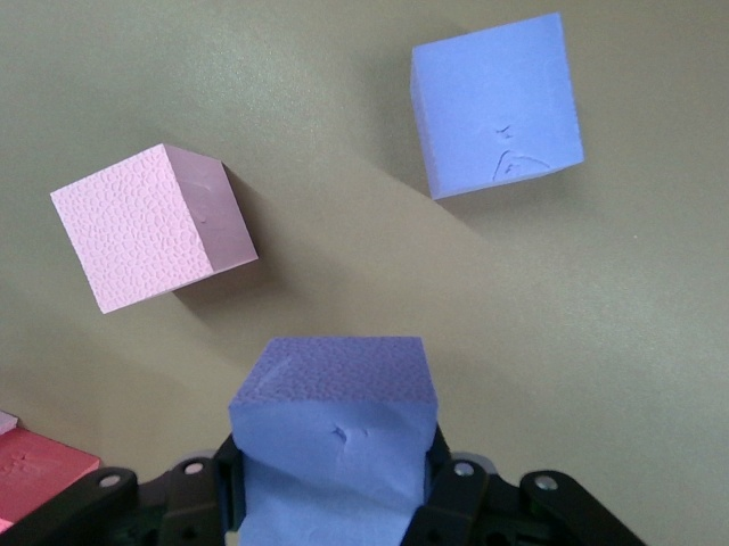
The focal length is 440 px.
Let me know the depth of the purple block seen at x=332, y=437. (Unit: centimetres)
12.7 cm, roughly.
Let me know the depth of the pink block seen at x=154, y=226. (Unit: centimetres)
19.6 cm, roughly.
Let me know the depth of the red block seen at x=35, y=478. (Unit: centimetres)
25.6 cm, roughly.
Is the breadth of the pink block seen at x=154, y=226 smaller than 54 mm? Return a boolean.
false
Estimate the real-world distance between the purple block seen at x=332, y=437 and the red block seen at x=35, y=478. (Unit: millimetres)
About 235 mm, straight-line.
